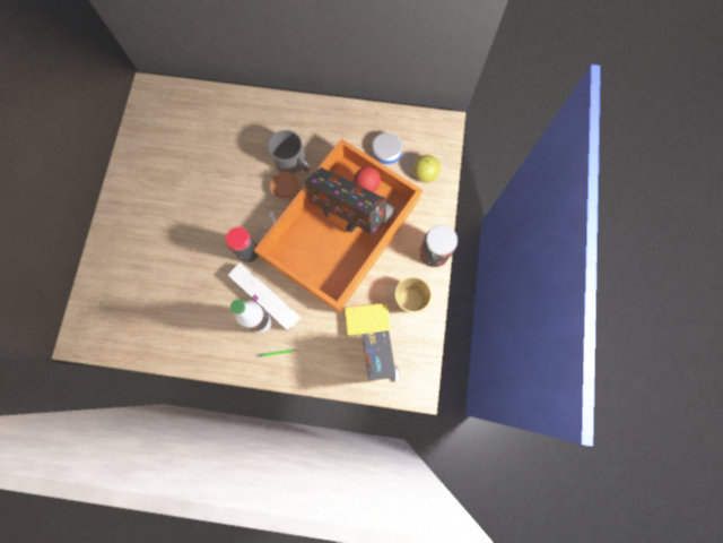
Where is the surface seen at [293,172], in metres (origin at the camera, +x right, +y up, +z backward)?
(-0.191, 0.276, -1.317)

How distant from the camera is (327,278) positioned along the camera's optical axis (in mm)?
1247

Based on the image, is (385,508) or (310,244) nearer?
(385,508)

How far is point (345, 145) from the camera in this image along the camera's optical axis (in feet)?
4.139

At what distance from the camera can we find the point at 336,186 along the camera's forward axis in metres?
1.178

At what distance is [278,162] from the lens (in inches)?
49.77

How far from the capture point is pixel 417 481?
1.014 metres

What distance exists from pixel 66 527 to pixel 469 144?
7.792 ft

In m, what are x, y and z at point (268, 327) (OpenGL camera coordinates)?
(-0.238, -0.143, -1.205)

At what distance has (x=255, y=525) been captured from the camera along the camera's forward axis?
0.614 m

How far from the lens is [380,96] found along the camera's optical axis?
4.633 ft

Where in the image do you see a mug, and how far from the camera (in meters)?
[287, 149], 1.337 meters

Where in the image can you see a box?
(346, 199)

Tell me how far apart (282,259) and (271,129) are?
15.39 inches

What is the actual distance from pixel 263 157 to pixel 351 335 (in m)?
0.562

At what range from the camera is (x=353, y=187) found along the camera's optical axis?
1171mm

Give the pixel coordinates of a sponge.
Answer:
(367, 319)

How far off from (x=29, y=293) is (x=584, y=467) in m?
2.009

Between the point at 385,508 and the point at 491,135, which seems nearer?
the point at 385,508

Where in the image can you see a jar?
(437,246)

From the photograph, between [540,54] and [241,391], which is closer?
[241,391]
